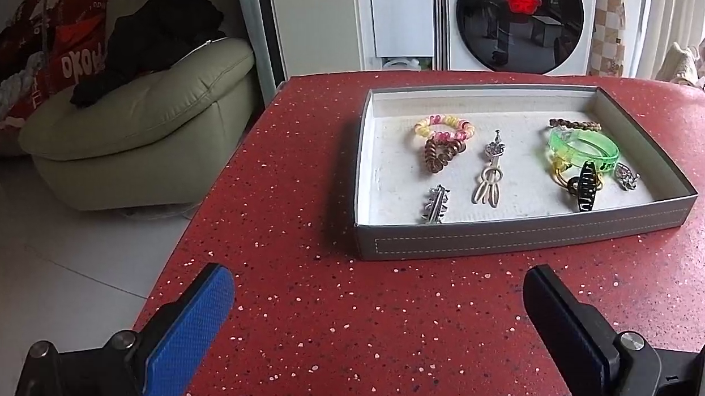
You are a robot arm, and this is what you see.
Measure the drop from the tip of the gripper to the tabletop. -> The tips are 95 millimeters up.
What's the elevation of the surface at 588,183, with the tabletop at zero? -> It's 25 millimeters up.
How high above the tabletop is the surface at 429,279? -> Its height is 0 millimeters.
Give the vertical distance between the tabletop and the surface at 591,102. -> Its height is 15 millimeters.
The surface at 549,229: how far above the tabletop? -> Its height is 24 millimeters.
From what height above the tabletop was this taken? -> It's 200 millimeters up.
